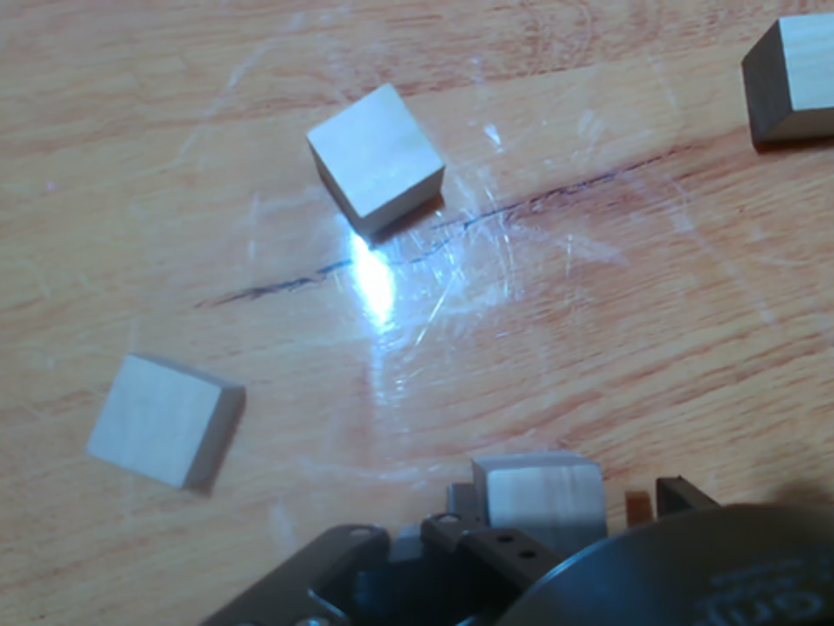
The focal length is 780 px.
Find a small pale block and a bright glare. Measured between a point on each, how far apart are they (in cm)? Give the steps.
Small pale block: pixel (379, 164), depth ≈ 22.9 cm
Bright glare: pixel (376, 286), depth ≈ 25.6 cm
Gap in the image plane ≈ 3.5 cm
Depth gap = 25.6 − 22.9 = 2.7 cm
Total distance = √(gap in the image plane² + depth gap²) = √(3.5² + 2.7²) = 4.4 cm
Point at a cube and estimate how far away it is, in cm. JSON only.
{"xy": [815, 63], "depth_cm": 23.3}
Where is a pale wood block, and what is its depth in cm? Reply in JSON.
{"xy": [541, 492], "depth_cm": 19.4}
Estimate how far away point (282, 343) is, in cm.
25.3
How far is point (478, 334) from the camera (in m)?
0.254
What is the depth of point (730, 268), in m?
0.257
